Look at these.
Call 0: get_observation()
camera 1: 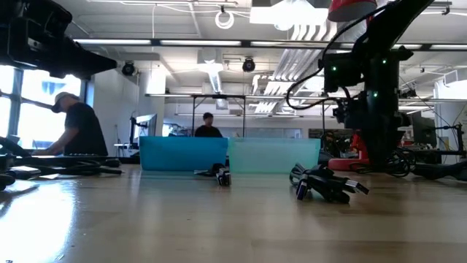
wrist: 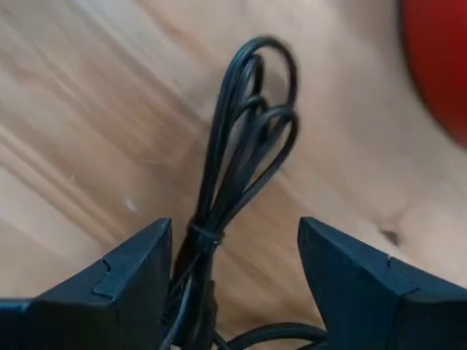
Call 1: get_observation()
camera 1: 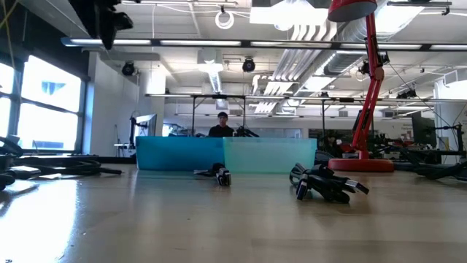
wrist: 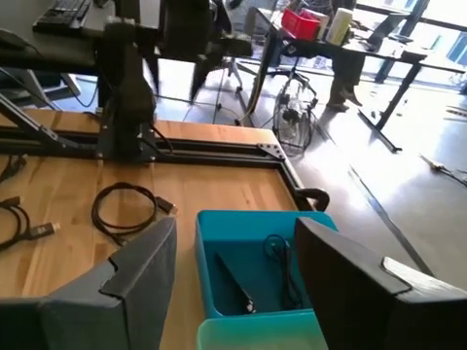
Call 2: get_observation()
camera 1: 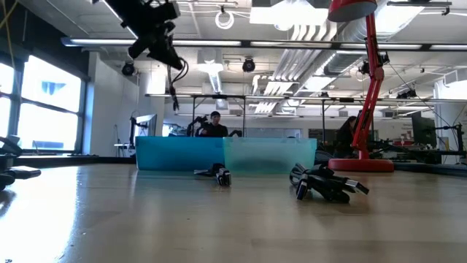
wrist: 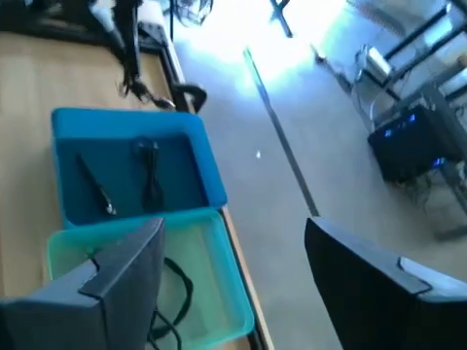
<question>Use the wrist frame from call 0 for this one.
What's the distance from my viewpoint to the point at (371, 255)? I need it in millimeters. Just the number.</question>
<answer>78</answer>
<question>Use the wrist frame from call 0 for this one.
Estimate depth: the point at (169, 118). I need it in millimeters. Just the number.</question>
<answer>115</answer>
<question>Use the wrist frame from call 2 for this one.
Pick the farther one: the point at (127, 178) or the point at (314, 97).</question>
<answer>point at (314, 97)</answer>
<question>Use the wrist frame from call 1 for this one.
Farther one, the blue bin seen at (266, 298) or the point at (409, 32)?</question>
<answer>point at (409, 32)</answer>
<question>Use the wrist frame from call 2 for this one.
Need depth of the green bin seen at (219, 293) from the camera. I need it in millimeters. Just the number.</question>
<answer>513</answer>
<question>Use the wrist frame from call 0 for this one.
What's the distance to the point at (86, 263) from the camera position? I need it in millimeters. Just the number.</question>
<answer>124</answer>
